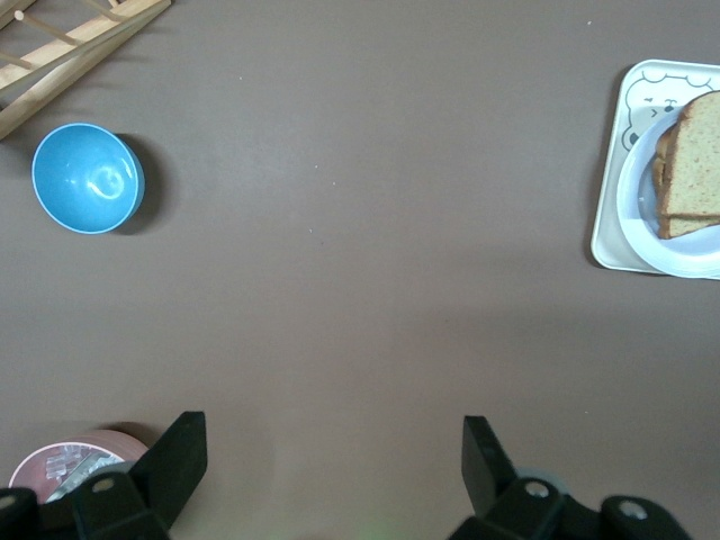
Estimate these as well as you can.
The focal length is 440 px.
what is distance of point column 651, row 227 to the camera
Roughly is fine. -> 565 mm
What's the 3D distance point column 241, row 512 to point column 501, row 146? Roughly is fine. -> 661 mm
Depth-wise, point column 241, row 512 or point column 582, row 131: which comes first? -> point column 582, row 131
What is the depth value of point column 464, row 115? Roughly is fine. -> 568 mm
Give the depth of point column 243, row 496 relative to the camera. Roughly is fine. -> 667 mm
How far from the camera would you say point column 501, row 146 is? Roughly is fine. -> 574 mm
